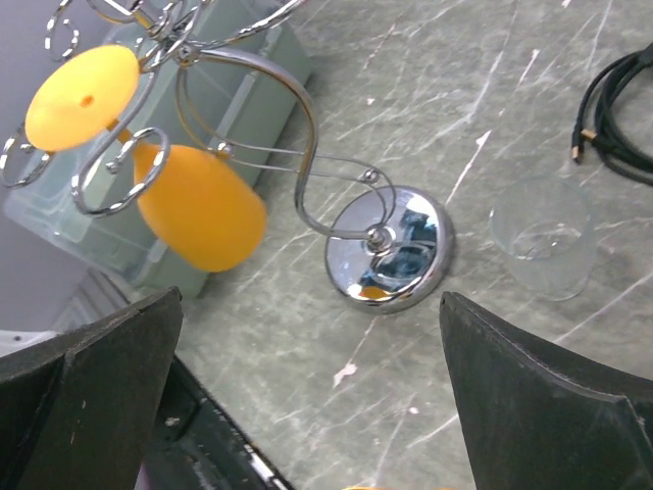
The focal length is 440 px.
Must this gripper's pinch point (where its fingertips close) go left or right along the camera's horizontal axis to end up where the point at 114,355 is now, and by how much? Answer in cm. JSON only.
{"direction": "left", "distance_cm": 4.3}

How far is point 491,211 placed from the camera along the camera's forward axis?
1.485 feet

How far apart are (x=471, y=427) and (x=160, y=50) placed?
241 millimetres

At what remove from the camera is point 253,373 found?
20.72 inches

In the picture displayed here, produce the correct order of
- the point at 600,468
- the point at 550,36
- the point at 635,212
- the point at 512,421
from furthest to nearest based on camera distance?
the point at 550,36 → the point at 635,212 → the point at 512,421 → the point at 600,468

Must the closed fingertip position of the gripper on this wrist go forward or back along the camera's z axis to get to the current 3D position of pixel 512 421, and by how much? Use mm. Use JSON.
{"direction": "back", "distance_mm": 59}

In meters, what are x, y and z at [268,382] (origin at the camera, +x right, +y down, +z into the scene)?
(-0.067, 0.158, 0.510)

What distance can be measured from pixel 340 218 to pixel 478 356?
0.418 metres

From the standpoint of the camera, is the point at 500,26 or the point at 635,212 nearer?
the point at 635,212

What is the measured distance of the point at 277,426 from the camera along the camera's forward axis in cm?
48.2

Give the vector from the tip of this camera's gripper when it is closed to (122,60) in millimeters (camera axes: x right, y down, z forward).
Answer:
(-106, -120, 93)

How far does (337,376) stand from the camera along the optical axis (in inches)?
18.48

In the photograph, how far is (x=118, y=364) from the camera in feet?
0.343

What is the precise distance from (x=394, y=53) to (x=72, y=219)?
0.462 m

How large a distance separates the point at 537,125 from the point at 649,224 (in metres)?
0.150

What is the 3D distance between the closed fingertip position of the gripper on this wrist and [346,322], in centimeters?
34.7

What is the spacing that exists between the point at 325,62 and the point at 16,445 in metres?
0.693

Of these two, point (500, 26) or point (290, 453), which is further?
point (500, 26)

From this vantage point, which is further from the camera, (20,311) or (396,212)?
(20,311)

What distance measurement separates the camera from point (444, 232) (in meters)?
0.452

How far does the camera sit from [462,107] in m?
0.523

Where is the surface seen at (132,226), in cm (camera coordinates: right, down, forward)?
(-22.4, -2.2, 50.8)

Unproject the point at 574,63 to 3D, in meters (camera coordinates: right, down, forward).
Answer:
(0.266, -0.194, 0.471)

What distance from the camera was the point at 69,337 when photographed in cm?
9.7

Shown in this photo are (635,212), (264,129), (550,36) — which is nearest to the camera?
(635,212)

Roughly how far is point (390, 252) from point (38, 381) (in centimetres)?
41.0

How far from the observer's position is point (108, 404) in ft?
0.327
